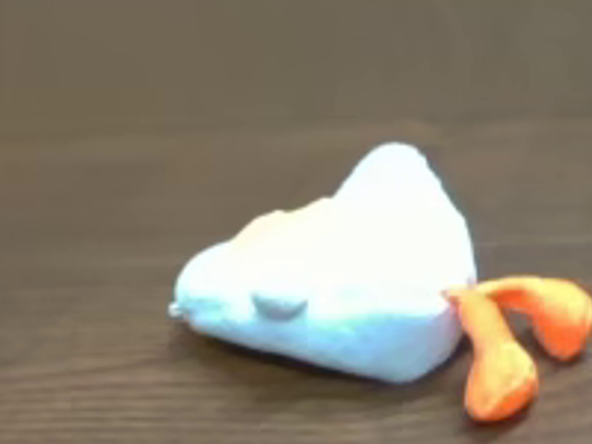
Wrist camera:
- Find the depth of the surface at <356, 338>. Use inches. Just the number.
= 14.2
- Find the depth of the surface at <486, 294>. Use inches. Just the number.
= 14.9
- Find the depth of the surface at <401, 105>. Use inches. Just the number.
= 24.2
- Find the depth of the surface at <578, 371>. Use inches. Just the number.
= 14.8
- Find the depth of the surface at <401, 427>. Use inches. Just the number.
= 14.2
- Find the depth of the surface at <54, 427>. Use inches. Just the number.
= 15.4
